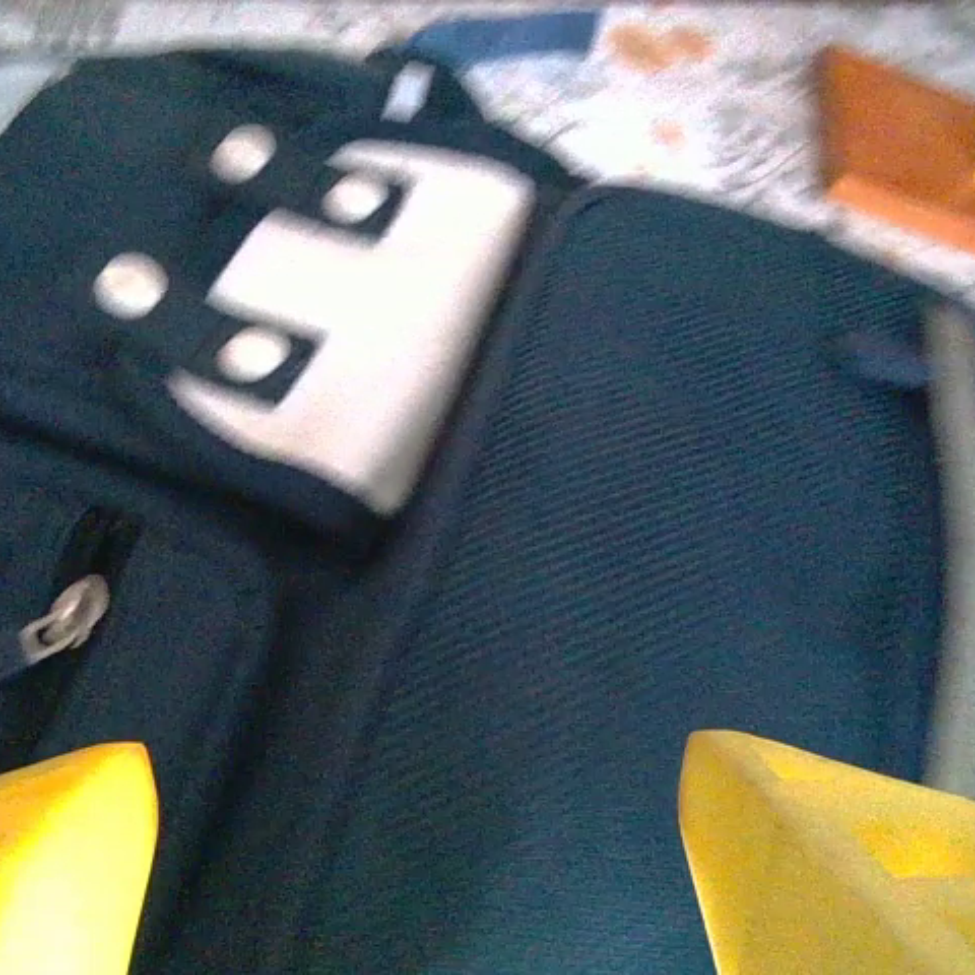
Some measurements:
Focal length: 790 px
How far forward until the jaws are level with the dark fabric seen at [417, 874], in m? 0.015 m ahead.
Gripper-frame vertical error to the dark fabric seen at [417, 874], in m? It's 0.036 m down.
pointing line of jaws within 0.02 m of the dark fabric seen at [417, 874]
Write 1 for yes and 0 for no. 0
